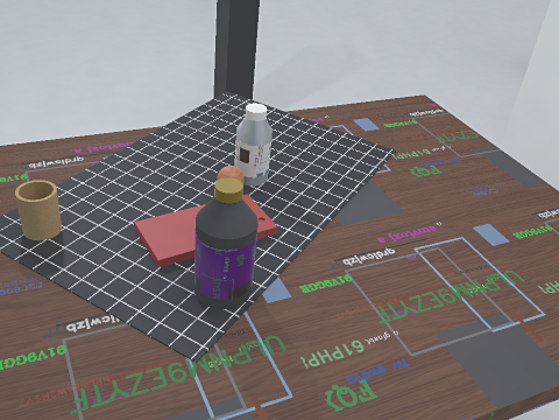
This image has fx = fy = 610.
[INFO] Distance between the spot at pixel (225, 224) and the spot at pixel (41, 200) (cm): 25.2 cm
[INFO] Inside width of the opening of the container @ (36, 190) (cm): 4.0 cm
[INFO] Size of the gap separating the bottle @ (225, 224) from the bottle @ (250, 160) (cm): 19.5 cm
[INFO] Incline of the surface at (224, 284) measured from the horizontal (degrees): 90 degrees
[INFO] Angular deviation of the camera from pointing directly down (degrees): 55 degrees
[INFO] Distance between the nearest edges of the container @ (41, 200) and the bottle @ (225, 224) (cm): 19.7 cm
